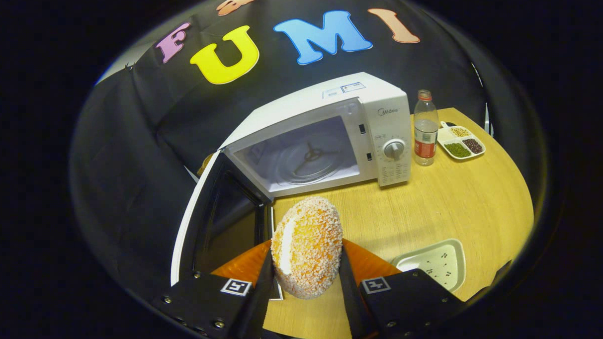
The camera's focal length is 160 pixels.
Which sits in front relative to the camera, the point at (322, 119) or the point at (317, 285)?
The point at (317, 285).
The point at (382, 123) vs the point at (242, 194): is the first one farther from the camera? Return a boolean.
False
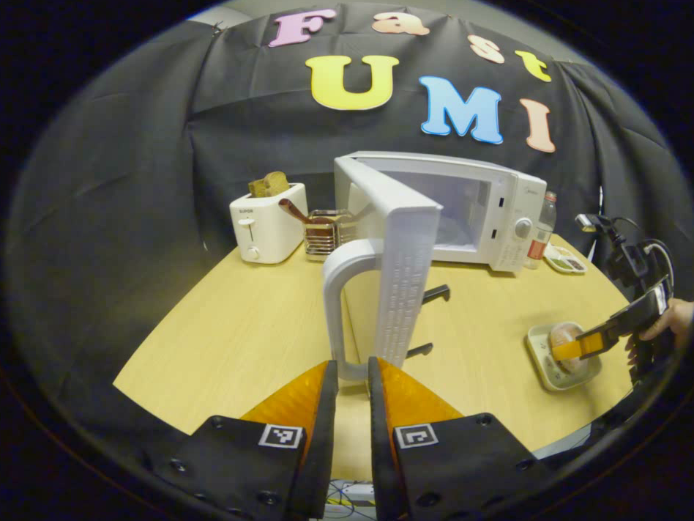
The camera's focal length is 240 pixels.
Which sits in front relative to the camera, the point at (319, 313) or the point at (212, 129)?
The point at (319, 313).
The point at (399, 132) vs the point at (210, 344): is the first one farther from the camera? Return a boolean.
True
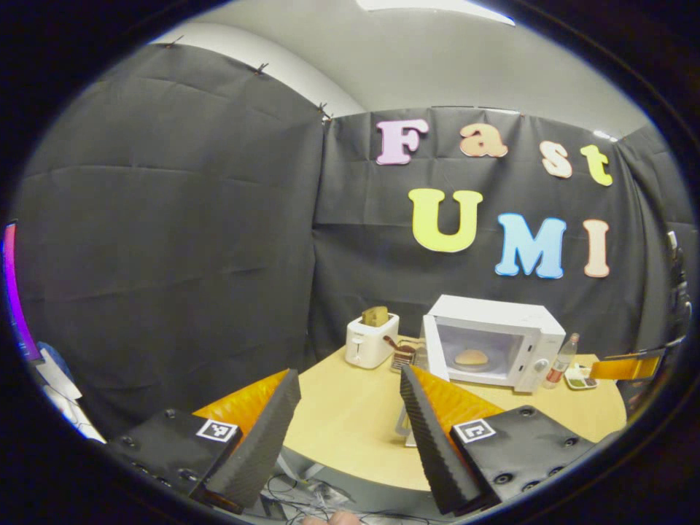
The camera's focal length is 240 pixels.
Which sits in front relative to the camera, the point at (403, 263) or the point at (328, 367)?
The point at (328, 367).
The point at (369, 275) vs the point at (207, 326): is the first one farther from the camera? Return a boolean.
True
